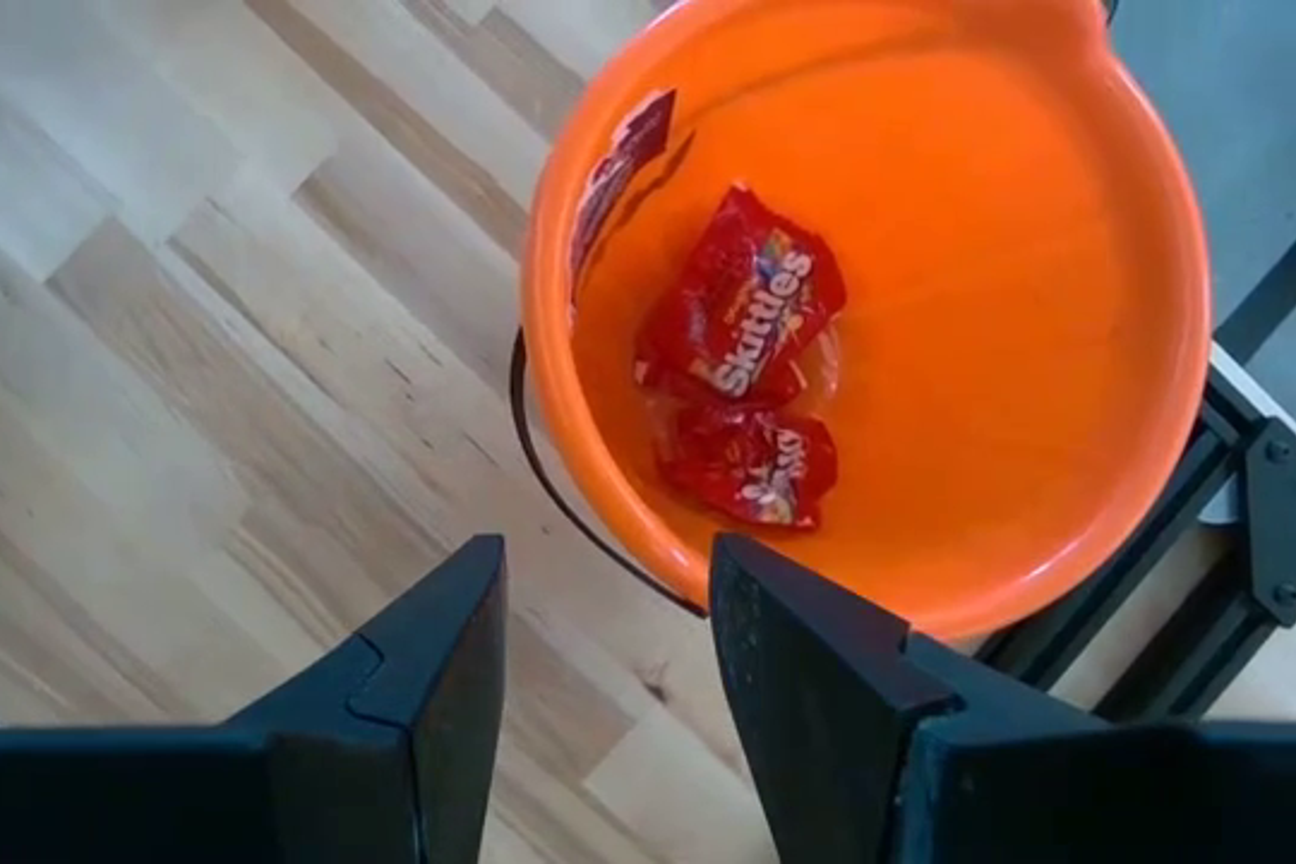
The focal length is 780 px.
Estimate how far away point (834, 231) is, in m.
0.29
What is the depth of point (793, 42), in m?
0.20
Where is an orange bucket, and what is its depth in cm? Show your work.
Location: (555, 262)
Opposite edges: (522, 321), (1208, 321)
Size in the image = 1208 - 522 = 686 px
Actual size ≈ 16.9 cm
Distance = focal length * actual size / size in the image = 780 * 16.9 / 686 = 19.2 cm
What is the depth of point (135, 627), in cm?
29.8
